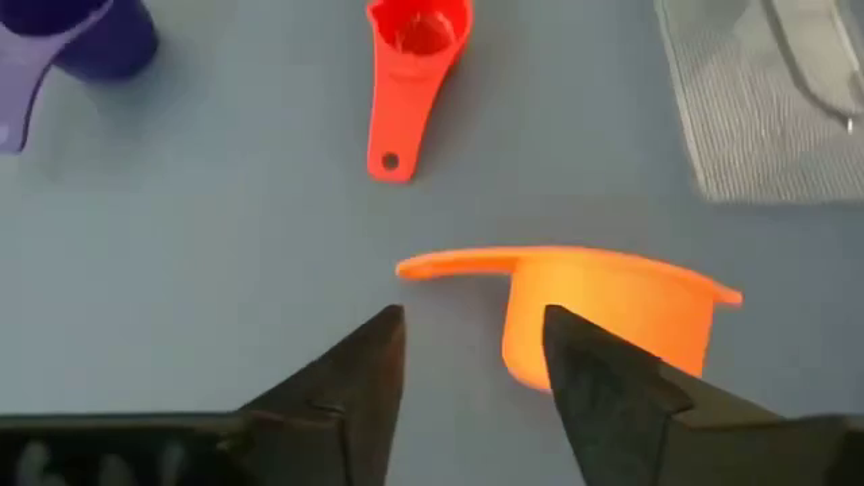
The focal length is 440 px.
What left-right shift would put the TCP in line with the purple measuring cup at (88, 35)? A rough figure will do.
0.21 meters to the left
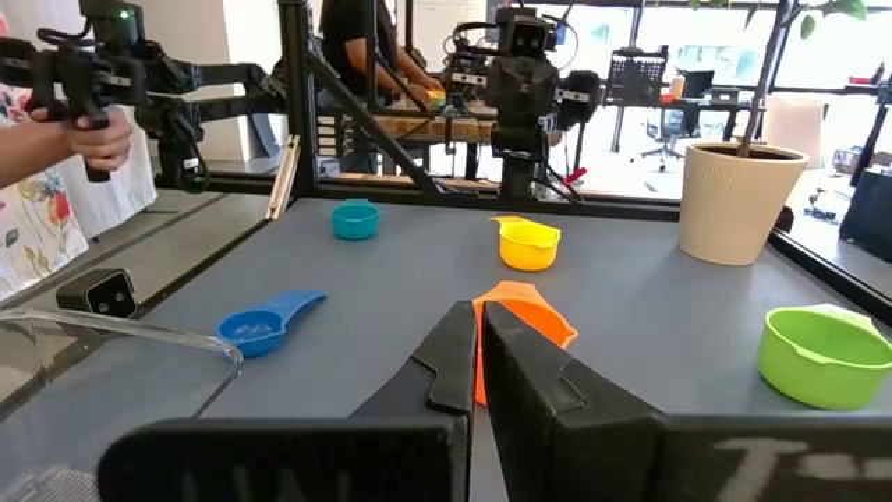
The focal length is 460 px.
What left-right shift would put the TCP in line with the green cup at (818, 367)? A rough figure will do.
0.26 meters to the right
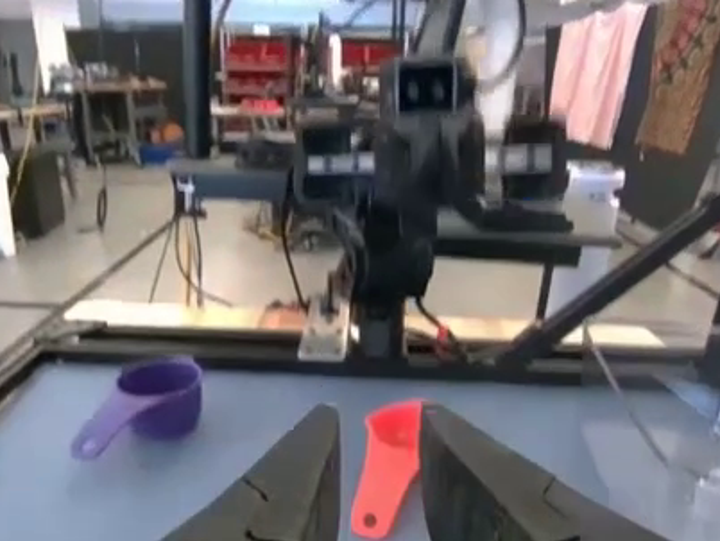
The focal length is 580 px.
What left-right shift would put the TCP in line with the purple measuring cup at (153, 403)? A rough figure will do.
0.15 meters to the left
